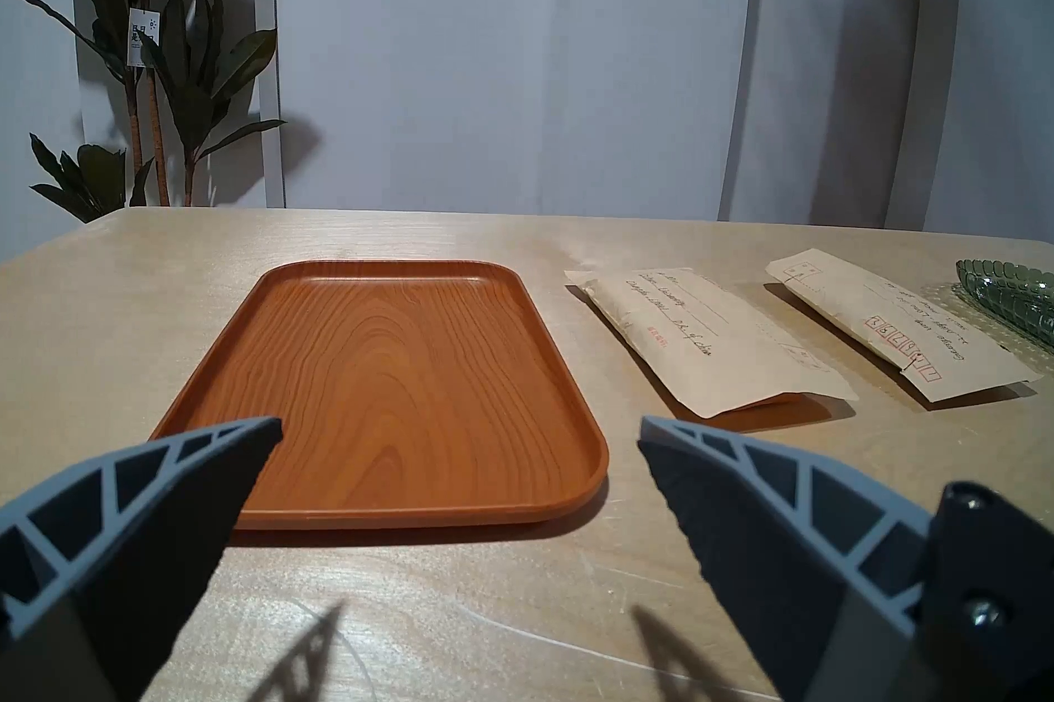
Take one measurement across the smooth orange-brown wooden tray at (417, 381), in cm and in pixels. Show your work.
True size ≈ 17.2 cm
Opposite edges: (177, 396), (579, 392)
Size in pixels = √((579 - 177)² + (396 - 392)²) = 402 px
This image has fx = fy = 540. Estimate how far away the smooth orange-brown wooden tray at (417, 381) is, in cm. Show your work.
Depth = focal length × true size / size in pixels = 540 × 17.2 / 402 = 23.1 cm
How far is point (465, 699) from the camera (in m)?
0.121
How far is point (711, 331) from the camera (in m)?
0.274
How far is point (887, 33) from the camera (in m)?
1.661
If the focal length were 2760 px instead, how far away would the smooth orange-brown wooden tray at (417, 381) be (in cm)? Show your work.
Depth = focal length × true size / size in pixels = 2760 × 17.2 / 402 = 118.1 cm
